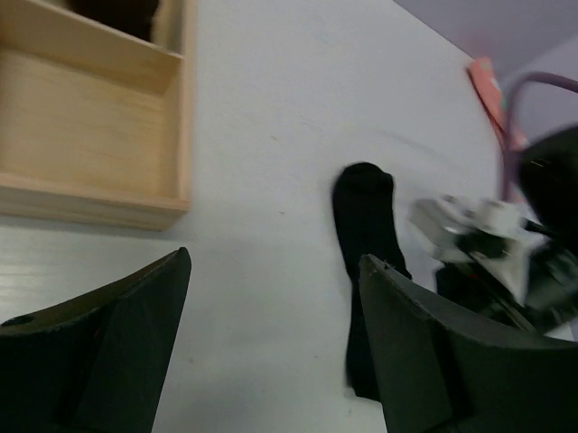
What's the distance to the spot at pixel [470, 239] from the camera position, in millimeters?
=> Maybe 199 mm.
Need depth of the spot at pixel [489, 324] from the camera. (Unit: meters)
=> Maybe 0.080 m.
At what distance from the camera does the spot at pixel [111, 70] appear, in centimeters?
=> That's 24.9 cm.
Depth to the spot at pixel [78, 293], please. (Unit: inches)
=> Looks like 8.3 in.
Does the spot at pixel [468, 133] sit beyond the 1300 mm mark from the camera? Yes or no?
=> No.
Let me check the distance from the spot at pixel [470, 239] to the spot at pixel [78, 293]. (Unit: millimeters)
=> The distance is about 231 mm.
